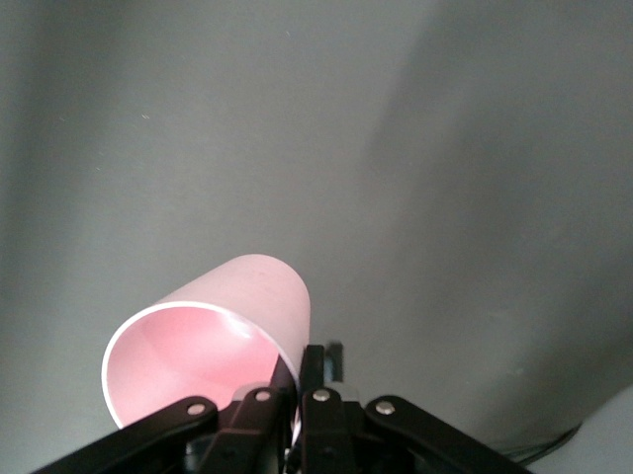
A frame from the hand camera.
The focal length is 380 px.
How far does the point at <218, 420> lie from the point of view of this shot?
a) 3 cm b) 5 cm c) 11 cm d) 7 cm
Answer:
c)
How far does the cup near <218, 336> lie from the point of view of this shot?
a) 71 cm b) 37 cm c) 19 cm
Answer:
c)
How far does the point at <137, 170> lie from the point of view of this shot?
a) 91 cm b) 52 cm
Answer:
b)
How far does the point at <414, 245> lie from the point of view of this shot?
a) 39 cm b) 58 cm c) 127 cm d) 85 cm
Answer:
b)
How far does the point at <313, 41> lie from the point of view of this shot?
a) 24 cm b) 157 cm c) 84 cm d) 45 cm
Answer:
d)
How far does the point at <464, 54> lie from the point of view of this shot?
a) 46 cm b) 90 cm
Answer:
a)
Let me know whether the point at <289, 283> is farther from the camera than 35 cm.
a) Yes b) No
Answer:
b)
